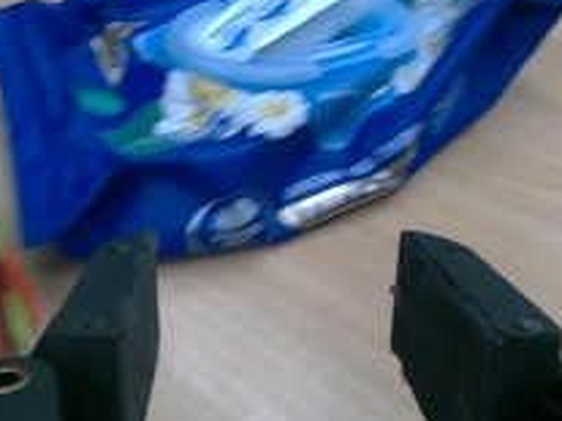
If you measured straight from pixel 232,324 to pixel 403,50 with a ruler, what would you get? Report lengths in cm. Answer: The direct distance between pixel 232,324 and pixel 403,50 works out to 11.9 cm.
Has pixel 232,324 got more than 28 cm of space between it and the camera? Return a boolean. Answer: false
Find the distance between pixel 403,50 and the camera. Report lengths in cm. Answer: In this image, the depth of pixel 403,50 is roughly 22.3 cm.
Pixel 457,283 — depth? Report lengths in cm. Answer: Measured from the camera, pixel 457,283 is 8.1 cm away.
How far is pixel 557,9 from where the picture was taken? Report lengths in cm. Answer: The z-distance from the camera to pixel 557,9 is 22.6 cm.
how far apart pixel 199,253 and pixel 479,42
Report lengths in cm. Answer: A string stretched from pixel 199,253 to pixel 479,42 would measure 12.4 cm.
